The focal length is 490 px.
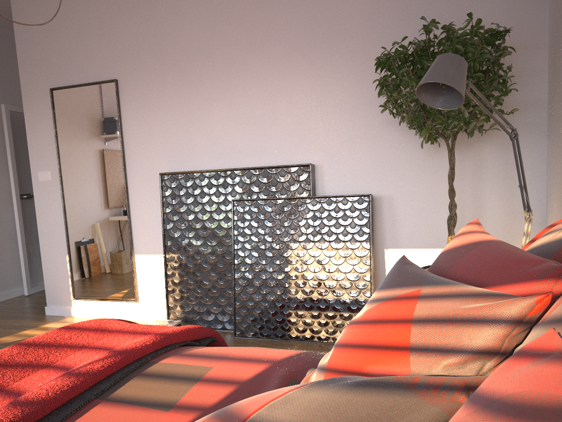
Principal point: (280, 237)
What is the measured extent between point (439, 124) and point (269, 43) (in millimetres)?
1478

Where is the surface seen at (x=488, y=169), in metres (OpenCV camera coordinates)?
(1.34, -0.44, 3.14)

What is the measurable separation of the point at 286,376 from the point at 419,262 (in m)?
2.09

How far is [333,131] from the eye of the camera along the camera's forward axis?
3438mm

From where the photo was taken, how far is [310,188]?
3445mm

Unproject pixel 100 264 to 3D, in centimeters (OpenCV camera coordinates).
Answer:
(-158, 23, 425)

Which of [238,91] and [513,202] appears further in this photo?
[238,91]

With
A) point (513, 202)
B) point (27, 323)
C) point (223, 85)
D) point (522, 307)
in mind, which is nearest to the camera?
point (522, 307)

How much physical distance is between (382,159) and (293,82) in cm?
85

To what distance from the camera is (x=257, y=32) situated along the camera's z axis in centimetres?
352

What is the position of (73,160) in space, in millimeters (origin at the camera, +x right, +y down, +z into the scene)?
(-1792, -669, 4193)

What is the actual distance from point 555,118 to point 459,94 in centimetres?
117

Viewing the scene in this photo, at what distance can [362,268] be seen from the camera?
328 cm

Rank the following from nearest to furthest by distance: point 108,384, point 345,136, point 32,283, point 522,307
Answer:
point 522,307
point 108,384
point 345,136
point 32,283

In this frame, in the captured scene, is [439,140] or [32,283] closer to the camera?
[439,140]

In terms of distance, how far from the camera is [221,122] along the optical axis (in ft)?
12.2

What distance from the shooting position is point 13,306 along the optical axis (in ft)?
16.2

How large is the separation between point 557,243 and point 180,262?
2.95 metres

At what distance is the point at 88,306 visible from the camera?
4.38 metres

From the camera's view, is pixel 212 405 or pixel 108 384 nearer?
pixel 212 405

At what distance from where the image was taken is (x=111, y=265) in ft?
13.8

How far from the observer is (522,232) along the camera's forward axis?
3.13 metres

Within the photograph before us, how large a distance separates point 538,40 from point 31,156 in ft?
13.4
